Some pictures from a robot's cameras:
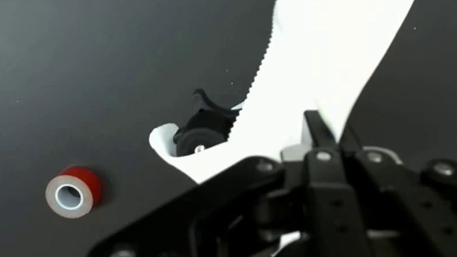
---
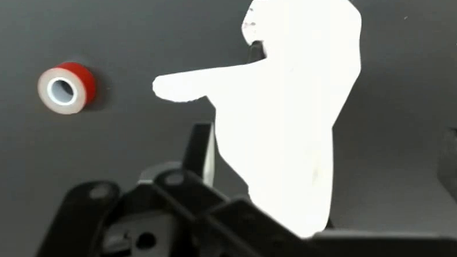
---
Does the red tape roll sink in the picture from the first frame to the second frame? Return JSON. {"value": "no"}
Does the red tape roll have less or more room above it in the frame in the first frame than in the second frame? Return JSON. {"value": "more"}
